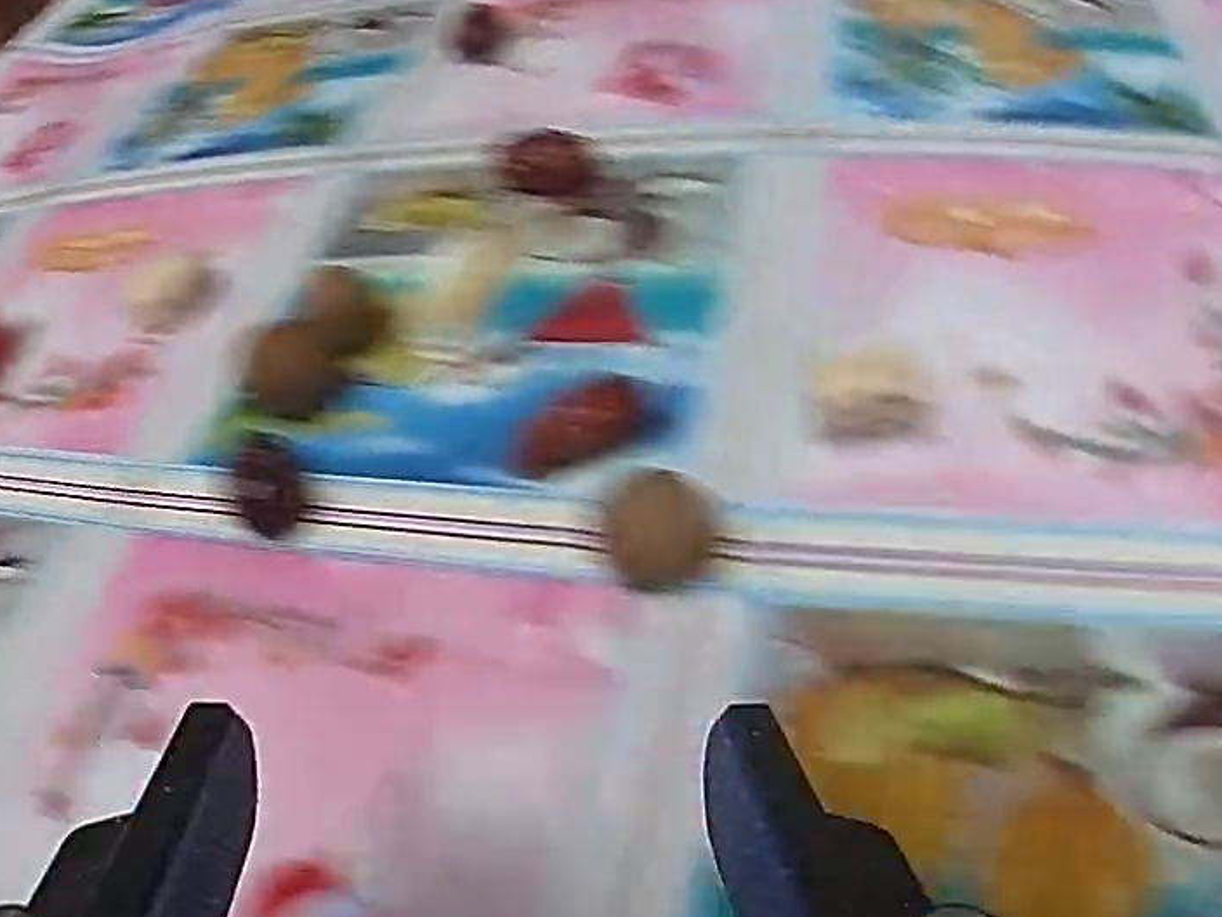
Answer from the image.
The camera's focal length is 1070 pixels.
**Question:** Quick check: width of the brown round fruit near 660,532 (metres)? A rough figure will do.
**Answer:** 0.02 meters

**Question:** At what distance from the camera does the brown round fruit near 660,532 appear (metres)? A rough figure will do.
**Answer:** 0.19 meters

